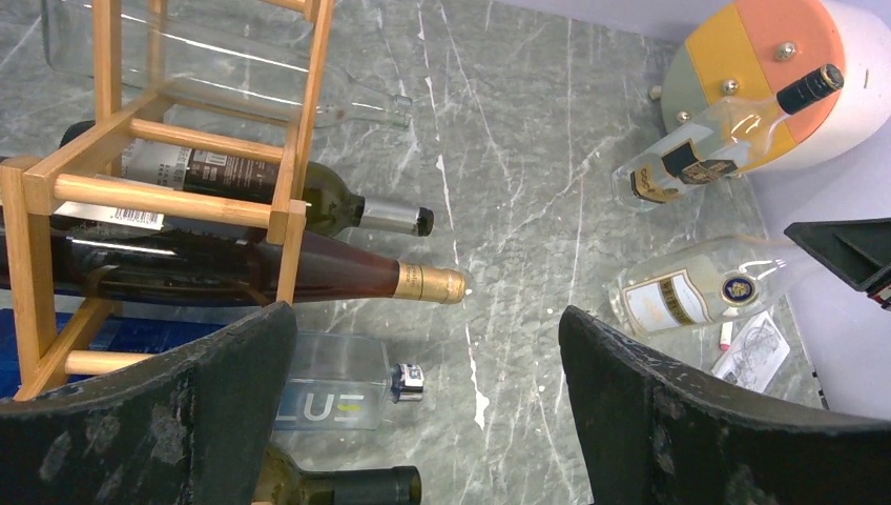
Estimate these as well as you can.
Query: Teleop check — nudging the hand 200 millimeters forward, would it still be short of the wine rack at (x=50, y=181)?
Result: no
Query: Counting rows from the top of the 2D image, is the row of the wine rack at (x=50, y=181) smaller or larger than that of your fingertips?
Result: smaller
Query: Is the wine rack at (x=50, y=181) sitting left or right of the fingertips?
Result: left
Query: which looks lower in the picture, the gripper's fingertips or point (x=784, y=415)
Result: point (x=784, y=415)
